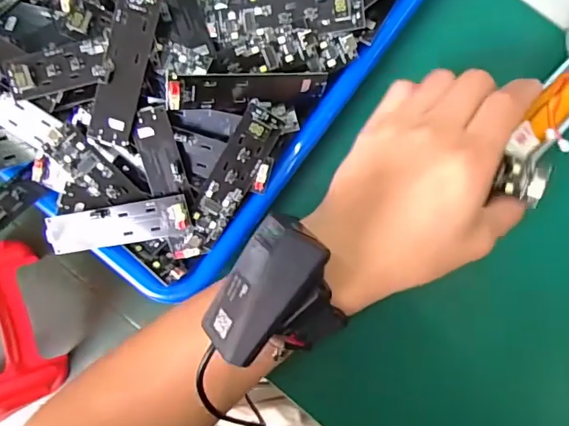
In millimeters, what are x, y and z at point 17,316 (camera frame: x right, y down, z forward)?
(-539, 209, 990)

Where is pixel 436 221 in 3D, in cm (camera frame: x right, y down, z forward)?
(7.7, 0.4, 23.7)

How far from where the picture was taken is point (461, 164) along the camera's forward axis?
22.6 cm

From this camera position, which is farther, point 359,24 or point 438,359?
point 438,359

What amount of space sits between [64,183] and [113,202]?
32 mm

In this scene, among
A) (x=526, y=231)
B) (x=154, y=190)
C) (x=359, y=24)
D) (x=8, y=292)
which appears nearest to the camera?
(x=359, y=24)

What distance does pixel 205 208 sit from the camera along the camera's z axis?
283mm

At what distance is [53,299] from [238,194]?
40.03 inches

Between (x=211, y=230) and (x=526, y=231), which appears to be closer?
(x=211, y=230)

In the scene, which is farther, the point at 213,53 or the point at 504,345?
the point at 504,345

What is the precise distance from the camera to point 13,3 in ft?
0.988

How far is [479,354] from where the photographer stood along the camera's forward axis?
0.330m

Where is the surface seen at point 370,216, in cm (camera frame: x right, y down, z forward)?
(4.5, 0.2, 24.6)

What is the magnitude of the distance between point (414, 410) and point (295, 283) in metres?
0.173

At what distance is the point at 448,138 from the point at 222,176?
0.128 m

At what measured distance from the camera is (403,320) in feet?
1.085

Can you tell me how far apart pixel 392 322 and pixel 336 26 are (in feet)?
0.654

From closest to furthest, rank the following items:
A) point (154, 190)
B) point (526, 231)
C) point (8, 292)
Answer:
point (154, 190) → point (526, 231) → point (8, 292)

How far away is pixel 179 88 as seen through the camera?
24.9 centimetres

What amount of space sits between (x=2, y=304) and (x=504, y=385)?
95.6cm

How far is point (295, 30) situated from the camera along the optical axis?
0.857 feet

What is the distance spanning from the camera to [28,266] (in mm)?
1075

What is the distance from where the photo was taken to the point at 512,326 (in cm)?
32.8
